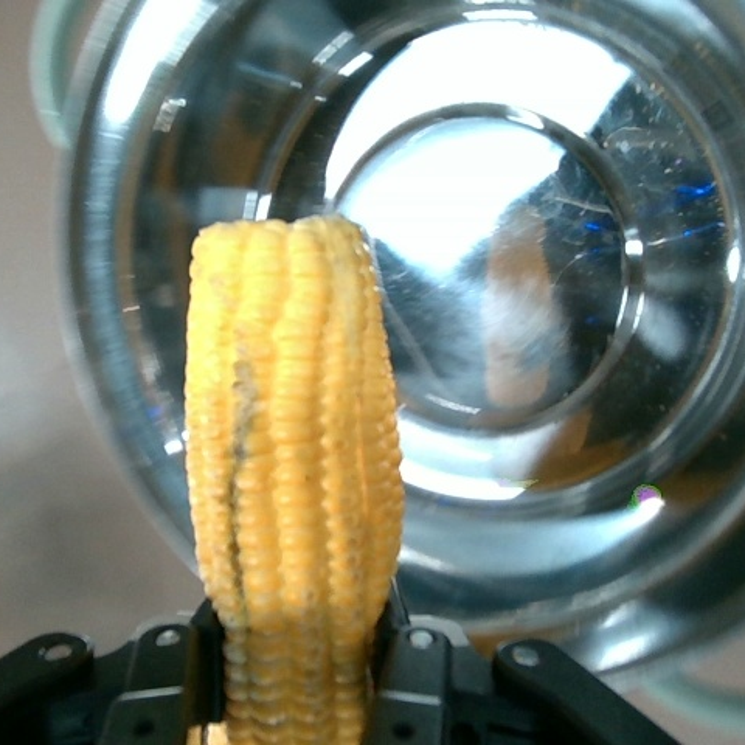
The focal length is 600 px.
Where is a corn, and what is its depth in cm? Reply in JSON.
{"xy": [297, 449], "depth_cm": 11.3}
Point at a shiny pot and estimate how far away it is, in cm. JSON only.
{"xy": [663, 311], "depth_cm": 21.6}
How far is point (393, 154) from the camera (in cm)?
24.6
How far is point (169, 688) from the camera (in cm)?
9.4
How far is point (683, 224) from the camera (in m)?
0.204
